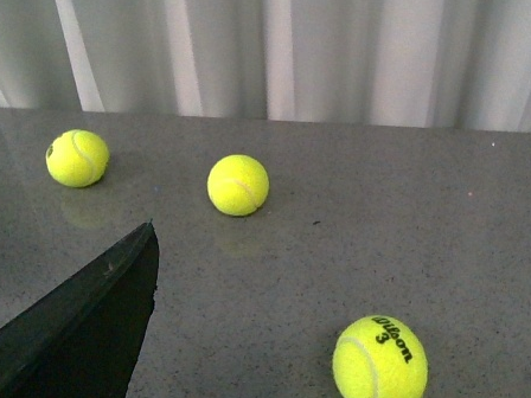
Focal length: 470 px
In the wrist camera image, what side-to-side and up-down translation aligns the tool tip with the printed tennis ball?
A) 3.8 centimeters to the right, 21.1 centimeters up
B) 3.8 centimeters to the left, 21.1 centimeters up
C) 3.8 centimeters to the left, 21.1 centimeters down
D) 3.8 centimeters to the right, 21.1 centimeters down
D
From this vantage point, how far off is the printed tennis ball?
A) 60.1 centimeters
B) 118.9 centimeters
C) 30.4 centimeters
C
